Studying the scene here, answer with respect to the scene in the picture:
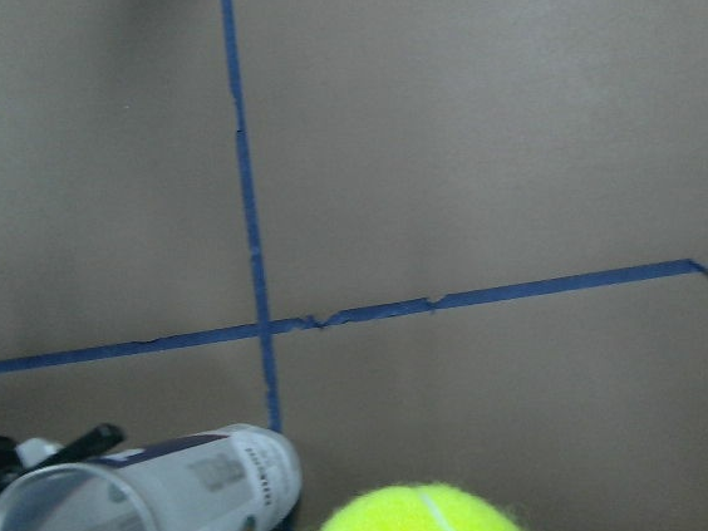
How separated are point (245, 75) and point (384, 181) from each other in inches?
5.90

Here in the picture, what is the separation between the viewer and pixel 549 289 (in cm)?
40.7

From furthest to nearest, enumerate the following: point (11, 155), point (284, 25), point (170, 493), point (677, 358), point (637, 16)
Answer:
point (11, 155) > point (284, 25) > point (637, 16) > point (677, 358) > point (170, 493)

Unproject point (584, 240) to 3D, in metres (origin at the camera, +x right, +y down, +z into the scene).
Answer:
(0.163, -0.018, 0.407)

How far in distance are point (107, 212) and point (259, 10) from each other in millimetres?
210

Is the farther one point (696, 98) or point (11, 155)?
point (11, 155)

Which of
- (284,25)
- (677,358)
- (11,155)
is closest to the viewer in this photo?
(677,358)

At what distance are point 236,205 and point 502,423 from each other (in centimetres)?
26.1

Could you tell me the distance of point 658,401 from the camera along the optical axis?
0.381m

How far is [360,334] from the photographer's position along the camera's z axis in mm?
430

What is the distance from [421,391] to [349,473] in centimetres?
7.9

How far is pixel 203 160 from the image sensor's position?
478 mm

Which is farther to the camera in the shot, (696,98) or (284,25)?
(284,25)

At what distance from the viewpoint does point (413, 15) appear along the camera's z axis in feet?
1.509

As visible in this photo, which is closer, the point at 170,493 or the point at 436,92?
the point at 170,493

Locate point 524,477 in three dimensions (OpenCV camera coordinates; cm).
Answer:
(11.6, 14.5, 39.1)

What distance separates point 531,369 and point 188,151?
319 mm

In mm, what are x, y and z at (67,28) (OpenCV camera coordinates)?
(-255, -211, 527)

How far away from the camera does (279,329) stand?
0.444 meters

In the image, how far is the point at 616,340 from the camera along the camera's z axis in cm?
39.2

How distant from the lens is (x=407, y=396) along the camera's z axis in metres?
0.416

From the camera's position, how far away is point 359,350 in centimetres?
42.8

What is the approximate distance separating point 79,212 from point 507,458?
0.393 m
